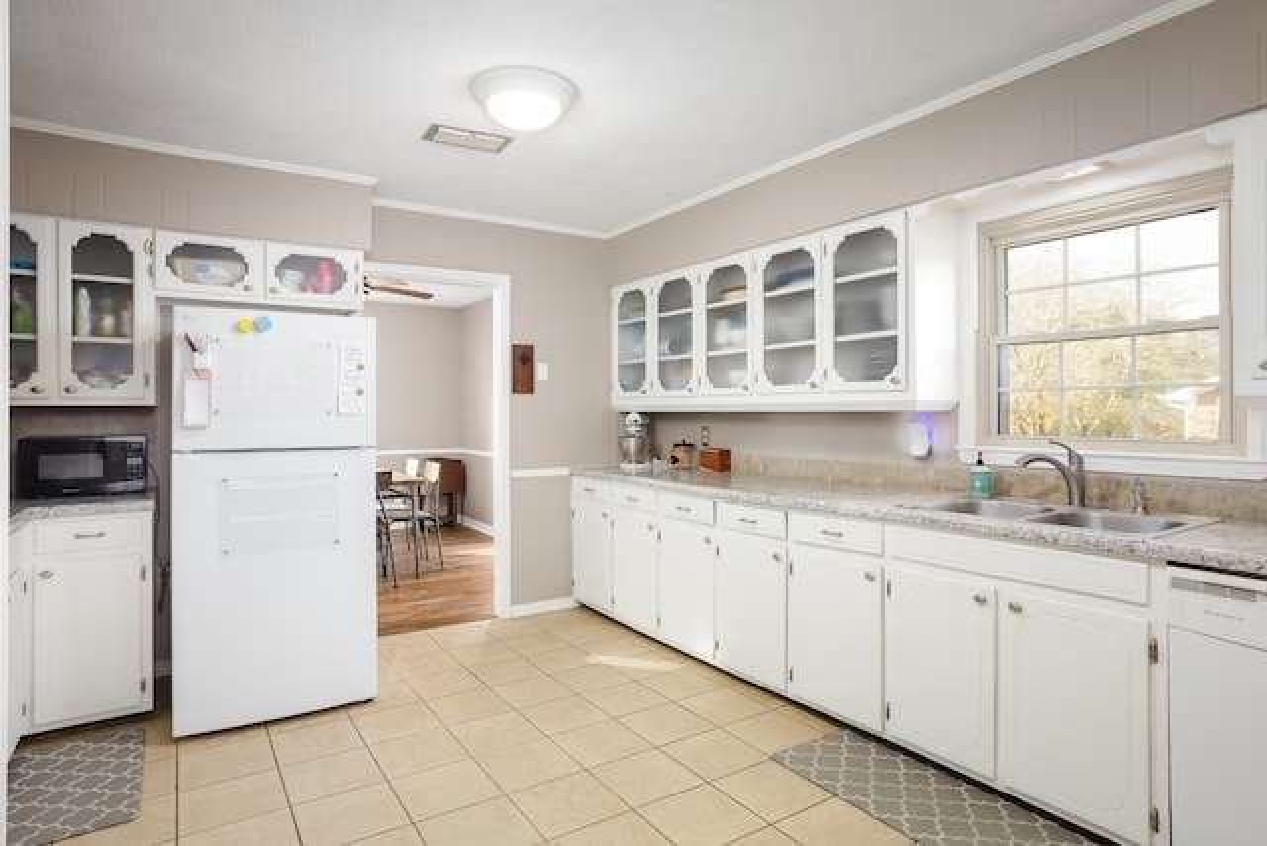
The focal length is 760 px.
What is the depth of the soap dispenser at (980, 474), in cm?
300.6
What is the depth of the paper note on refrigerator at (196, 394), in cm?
294.1
